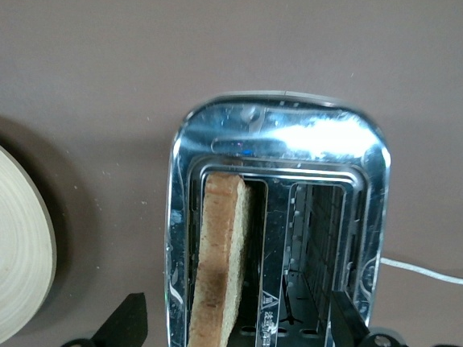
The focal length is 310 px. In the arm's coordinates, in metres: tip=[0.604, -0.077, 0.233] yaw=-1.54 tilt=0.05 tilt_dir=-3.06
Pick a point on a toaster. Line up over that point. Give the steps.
Toaster: at (278, 126)
Spot straight below the gripper: (242, 260)
Gap right in the picture ≈ 0.024 m
Gap up in the picture ≈ 0.089 m
Picture right, in the arm's axes = (cos(yaw), sin(yaw)) = (cos(-1.54), sin(-1.54)) = (0.031, -1.000)
Picture up, in the arm's axes = (-sin(yaw), cos(yaw)) = (1.000, 0.031)
Move = gap right * picture right + gap up * picture up = 0.024 * (0.031, -1.000) + 0.089 * (1.000, 0.031) = (0.090, -0.021) m
Goal = tip + move = (0.604, -0.077) + (0.090, -0.021) = (0.694, -0.098) m
Length of the move = sqrt(0.090^2 + (-0.021)^2) = 0.092 m
Lined up to begin with (within 0.02 m)? 0.092 >= 0.02, so no
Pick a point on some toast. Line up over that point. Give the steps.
Toast: at (219, 264)
Spot straight below the gripper: (242, 260)
Gap right in the picture ≈ -0.012 m
Gap up in the picture ≈ 0.012 m
Picture right, in the arm's axes = (cos(yaw), sin(yaw)) = (cos(-1.54), sin(-1.54)) = (0.031, -1.000)
Picture up, in the arm's axes = (-sin(yaw), cos(yaw)) = (1.000, 0.031)
Move = gap right * picture right + gap up * picture up = -0.012 * (0.031, -1.000) + 0.012 * (1.000, 0.031) = (0.012, 0.012) m
Goal = tip + move = (0.604, -0.077) + (0.012, 0.012) = (0.616, -0.065) m
Length of the move = sqrt(0.012^2 + 0.012^2) = 0.017 m
Lined up to begin with (within 0.02 m)? 0.017 < 0.02, so yes
